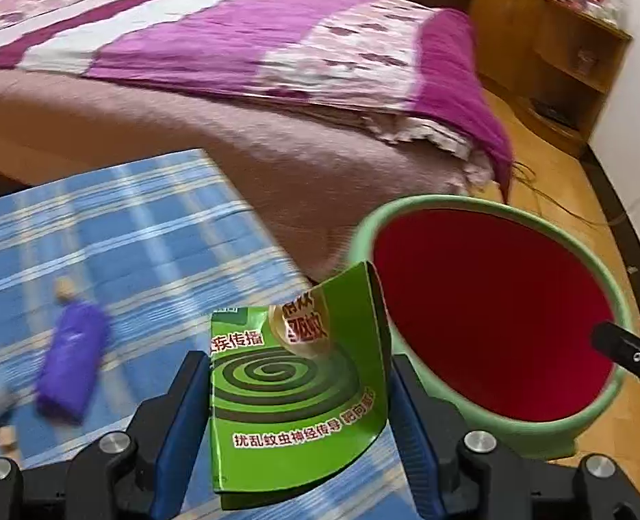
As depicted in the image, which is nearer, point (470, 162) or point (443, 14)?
point (470, 162)

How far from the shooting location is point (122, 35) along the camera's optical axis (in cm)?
85.8

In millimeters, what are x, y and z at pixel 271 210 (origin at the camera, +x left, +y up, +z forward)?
(87, 90, 753)

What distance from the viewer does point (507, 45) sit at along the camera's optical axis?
7.471 ft

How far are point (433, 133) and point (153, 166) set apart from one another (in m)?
0.442

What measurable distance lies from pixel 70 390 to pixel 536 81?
2.812 metres

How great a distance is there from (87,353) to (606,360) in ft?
1.238

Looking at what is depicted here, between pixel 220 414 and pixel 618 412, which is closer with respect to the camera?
pixel 220 414

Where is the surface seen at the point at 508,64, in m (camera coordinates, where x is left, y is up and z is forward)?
(-1.246, 1.264, 2.337)

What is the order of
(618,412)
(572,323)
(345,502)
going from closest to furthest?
(345,502)
(572,323)
(618,412)

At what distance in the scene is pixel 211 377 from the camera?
11.0 cm

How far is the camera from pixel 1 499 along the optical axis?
0.050m

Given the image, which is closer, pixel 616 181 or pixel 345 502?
pixel 345 502

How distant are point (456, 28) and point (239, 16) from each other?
835mm

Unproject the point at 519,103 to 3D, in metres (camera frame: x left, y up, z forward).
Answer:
(-1.247, 0.959, 2.269)

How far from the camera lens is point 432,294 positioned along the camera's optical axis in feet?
1.450

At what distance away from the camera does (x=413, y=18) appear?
133.4 cm

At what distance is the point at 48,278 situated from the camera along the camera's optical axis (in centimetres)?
27.2

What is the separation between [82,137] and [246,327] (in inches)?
33.44

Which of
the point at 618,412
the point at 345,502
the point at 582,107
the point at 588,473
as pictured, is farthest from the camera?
the point at 582,107

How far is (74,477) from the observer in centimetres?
6.0

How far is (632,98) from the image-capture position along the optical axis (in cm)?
151.6

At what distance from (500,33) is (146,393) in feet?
9.438
